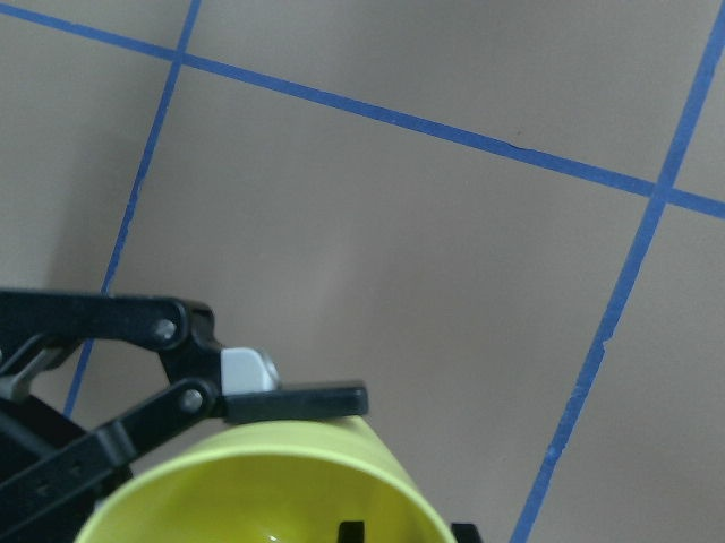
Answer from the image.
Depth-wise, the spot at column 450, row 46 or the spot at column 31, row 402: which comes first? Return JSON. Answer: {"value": "spot at column 31, row 402"}
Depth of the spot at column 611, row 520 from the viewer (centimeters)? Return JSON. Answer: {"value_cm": 33.9}
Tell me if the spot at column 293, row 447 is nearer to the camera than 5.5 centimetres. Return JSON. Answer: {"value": false}
